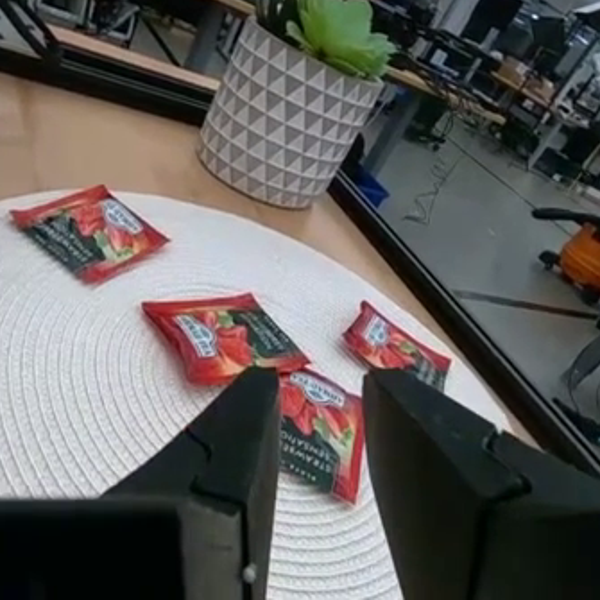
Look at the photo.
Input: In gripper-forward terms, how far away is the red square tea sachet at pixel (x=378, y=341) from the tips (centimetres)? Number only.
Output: 24.8
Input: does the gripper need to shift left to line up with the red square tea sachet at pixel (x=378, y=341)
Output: no
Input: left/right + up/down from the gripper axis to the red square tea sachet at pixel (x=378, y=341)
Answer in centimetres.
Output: 6.5 to the right and 11.5 down
